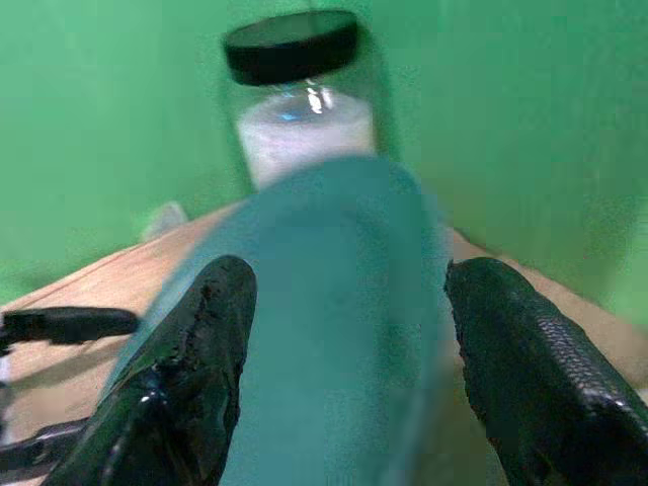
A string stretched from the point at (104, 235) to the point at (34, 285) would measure 70 millimeters.
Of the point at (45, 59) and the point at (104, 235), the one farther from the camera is the point at (104, 235).
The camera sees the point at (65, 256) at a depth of 351 millimeters.
